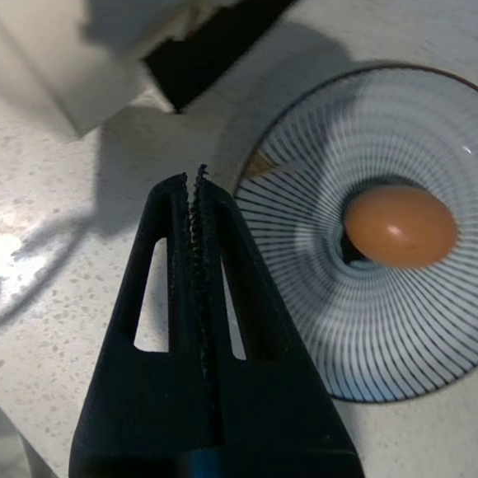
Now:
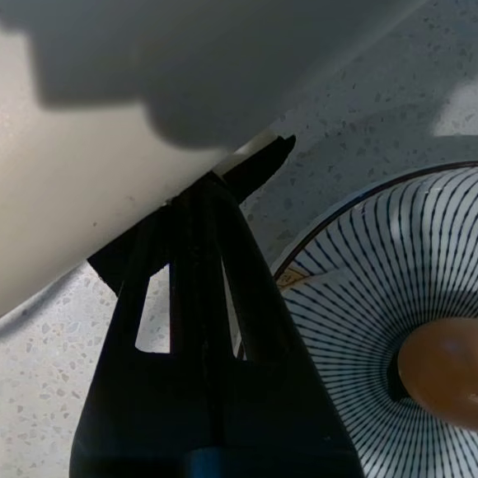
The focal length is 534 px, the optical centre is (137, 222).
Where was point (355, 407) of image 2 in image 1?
[317, 270]
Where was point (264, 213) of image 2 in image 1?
[236, 121]
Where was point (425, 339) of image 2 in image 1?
[362, 201]
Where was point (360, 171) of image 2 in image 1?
[305, 87]
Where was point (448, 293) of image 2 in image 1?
[377, 174]
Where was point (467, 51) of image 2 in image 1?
out of view
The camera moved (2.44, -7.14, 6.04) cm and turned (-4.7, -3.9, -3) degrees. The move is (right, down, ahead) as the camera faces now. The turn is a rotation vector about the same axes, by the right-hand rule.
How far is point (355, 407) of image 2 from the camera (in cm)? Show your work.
Same point in image 1: (317, 270)
Lens distortion: small
Without the rotation = (317, 270) rotated by (4.7, 3.9, 3) degrees = (356, 237)
Disparity in y = 237 - 407 = -170 px
Pixels from centre = 237 - 222 = 15 px
Depth = (focal length × move down - pixels from centre × move ahead) / disparity = (534 × (-7.14) - 15 × 6.04) / (-170) = (-3812.76 - 90.6) / (-170) = -3903.36 / (-170) = 23.0 cm
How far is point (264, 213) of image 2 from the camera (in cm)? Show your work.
Same point in image 1: (236, 121)
Lens distortion: small
Without the rotation = (236, 121) rotated by (4.7, 3.9, 3) degrees = (283, 79)
Disparity in y = 79 - 213 = -134 px
Pixels from centre = 79 - 222 = -143 px
Depth = (focal length × move down - pixels from centre × move ahead) / disparity = (534 × (-7.14) - (-143) × 6.04) / (-134) = (-3812.76 - (-863.72)) / (-134) = -2949.04 / (-134) = 22.0 cm
